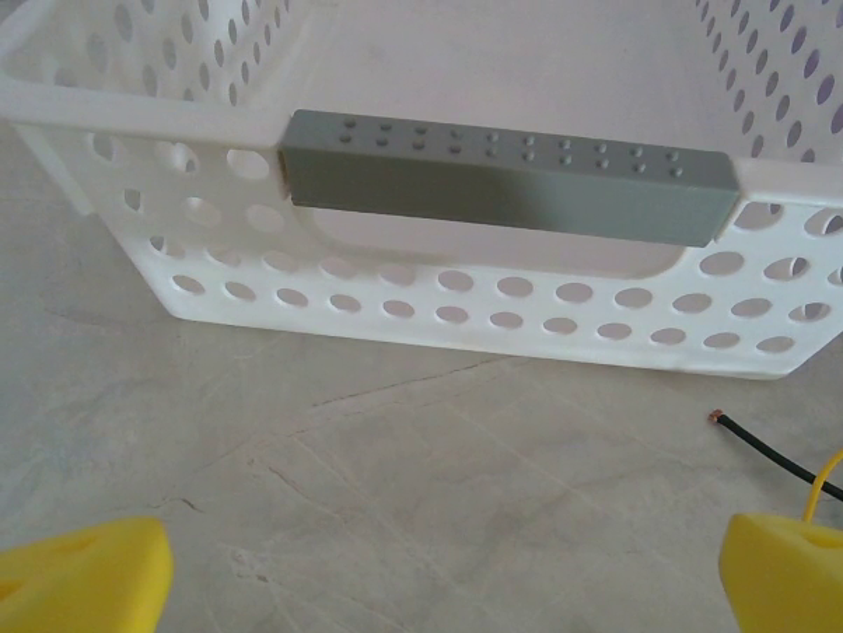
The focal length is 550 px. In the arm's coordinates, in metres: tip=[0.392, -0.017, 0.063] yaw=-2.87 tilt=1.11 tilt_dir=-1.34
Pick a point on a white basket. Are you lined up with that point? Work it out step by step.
White basket: pixel (462, 305)
Where the gripper would land if it went straight down: (431, 605)
Offset right in the image ≈ 0.007 m
Offset up in the image ≈ 0.066 m
Image right, in the arm's axes = (cos(yaw), sin(yaw)) = (cos(-2.87), sin(-2.87)) = (-0.963, -0.268)
Image up, in the arm's axes = (-sin(yaw), cos(yaw)) = (0.268, -0.963)
Move = offset right × image right + offset up × image up = 0.007 × (-0.963, -0.268) + 0.066 × (0.268, -0.963) = (0.011, -0.065) m
Target = tip + move = (0.392, -0.017) + (0.011, -0.065) = (0.403, -0.082) m
Distance to move = √(0.011² + (-0.065)²) = 0.066 m
Lined up (within 0.02 m)? 0.066 ≥ 0.02, so no
